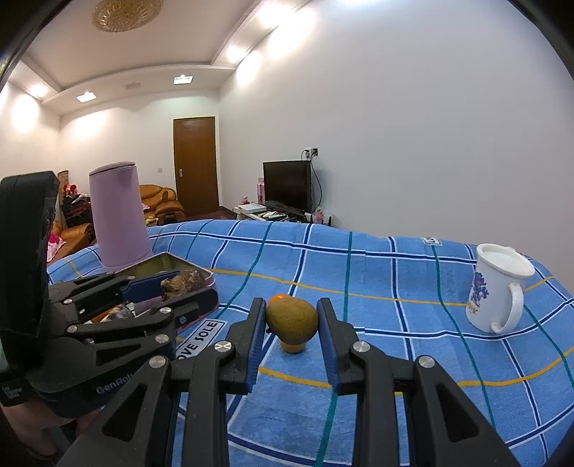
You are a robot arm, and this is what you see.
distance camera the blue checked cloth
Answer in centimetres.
30.7
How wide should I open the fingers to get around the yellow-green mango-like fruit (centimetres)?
3.0
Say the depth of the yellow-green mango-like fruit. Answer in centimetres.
10.5
